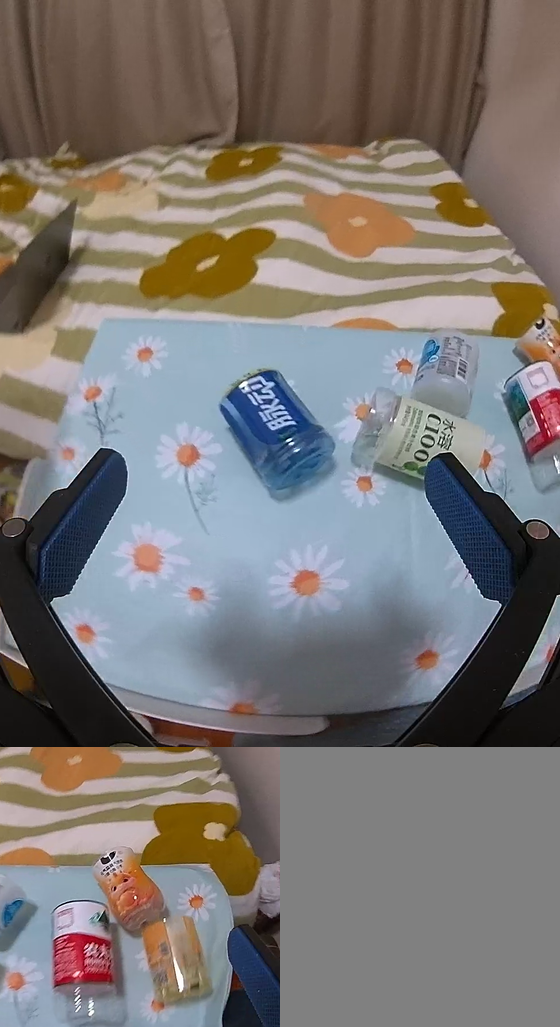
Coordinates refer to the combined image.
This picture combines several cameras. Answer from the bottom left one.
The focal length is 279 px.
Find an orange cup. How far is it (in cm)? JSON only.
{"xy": [130, 892], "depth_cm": 29.3}
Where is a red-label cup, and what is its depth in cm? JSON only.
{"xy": [83, 958], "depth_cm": 24.6}
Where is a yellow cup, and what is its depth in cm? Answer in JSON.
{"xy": [178, 958], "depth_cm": 24.5}
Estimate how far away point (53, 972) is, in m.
0.250
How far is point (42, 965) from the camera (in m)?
0.299
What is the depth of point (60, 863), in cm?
53.0
